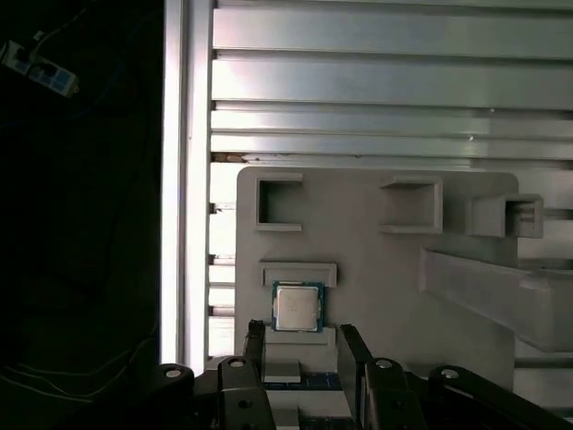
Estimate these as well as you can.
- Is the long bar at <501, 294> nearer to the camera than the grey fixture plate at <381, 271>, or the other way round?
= long bar
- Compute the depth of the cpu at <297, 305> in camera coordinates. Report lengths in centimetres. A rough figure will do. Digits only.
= 26
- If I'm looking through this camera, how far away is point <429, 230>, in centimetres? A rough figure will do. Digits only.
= 24
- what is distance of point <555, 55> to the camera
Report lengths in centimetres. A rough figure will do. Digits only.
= 29
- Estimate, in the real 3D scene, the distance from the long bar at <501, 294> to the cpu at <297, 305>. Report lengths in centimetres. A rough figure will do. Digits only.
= 14
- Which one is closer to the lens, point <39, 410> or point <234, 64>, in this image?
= point <234, 64>
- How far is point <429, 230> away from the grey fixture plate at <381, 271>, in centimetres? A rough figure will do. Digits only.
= 5
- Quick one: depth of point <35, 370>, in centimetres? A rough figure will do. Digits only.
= 111
